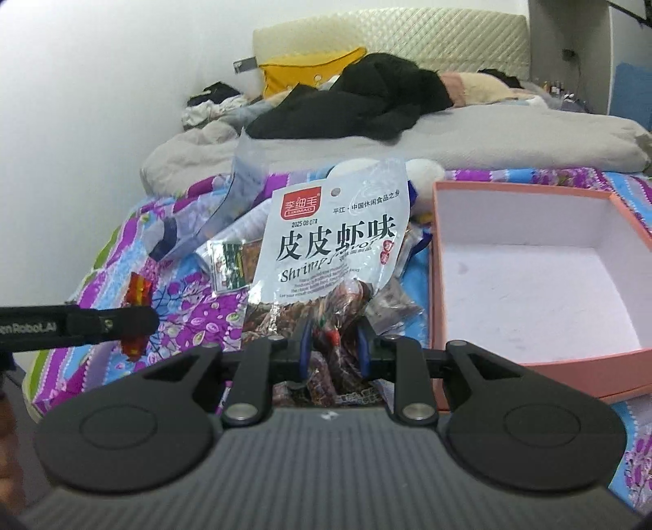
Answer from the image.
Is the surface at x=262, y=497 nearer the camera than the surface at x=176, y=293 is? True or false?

true

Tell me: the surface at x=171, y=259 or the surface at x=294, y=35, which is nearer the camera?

surface at x=171, y=259

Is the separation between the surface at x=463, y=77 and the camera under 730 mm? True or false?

false

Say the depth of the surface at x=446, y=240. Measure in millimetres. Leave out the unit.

489

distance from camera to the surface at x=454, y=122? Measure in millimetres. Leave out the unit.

803

